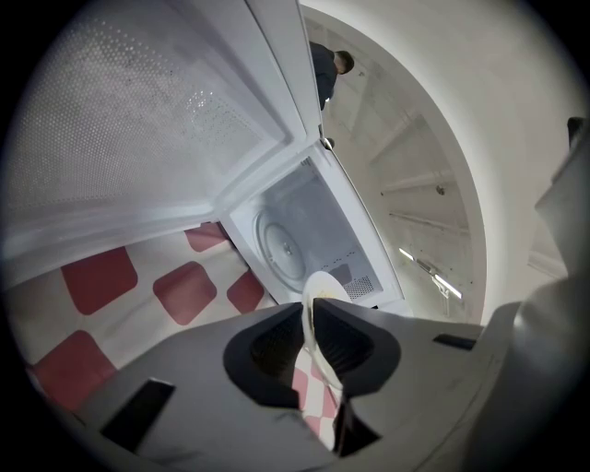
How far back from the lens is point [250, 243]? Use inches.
10.1 in
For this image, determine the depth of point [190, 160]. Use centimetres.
9.7 cm
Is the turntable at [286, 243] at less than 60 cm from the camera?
Yes
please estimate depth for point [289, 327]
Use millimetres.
82 mm
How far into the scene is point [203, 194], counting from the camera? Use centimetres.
15.9 cm
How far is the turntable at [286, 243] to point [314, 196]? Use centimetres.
18.6 cm
